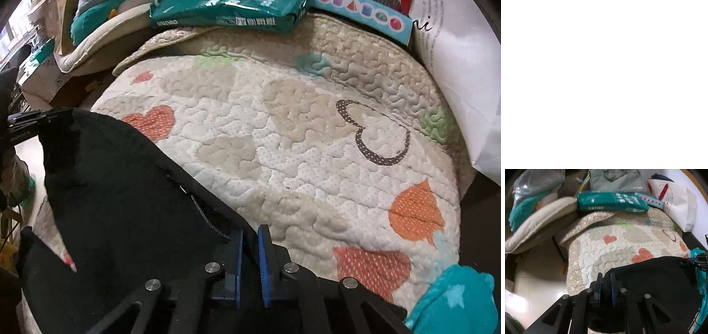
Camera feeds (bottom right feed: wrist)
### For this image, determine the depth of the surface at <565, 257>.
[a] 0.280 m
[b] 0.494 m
b

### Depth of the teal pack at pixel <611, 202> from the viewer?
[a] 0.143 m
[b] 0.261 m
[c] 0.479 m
b

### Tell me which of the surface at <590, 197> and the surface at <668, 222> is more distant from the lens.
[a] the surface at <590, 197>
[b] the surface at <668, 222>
b

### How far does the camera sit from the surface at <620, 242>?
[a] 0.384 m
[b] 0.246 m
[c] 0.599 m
b

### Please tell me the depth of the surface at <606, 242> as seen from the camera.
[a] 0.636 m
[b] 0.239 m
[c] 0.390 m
b

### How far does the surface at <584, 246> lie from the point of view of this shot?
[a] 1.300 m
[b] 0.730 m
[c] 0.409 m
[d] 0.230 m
d

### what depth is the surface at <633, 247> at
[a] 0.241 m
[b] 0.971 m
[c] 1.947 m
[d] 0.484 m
a

